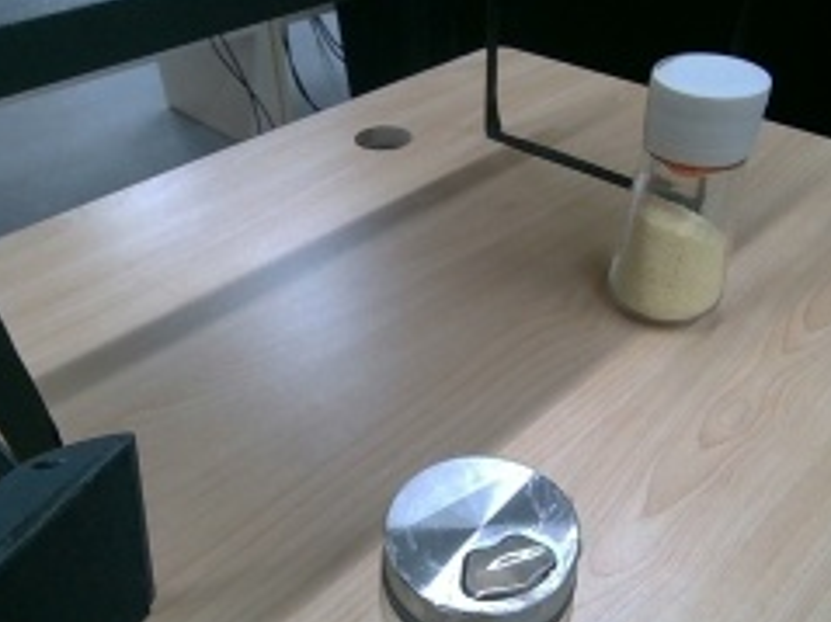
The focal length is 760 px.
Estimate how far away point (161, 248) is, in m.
0.67
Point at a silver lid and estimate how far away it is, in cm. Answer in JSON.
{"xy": [481, 522], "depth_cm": 26.7}
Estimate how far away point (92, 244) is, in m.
0.68
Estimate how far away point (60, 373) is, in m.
0.54
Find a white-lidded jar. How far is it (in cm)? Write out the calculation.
Position in the image: (707, 88)
Endpoints: (654, 321), (716, 57)
Size in the image = sqrt((716 - 654)^2 + (321 - 57)^2) = 271 px
Physical size ≈ 17.9 cm
Distance = focal length * physical size / size in the image = 760 * 17.9 / 271 = 50.2 cm
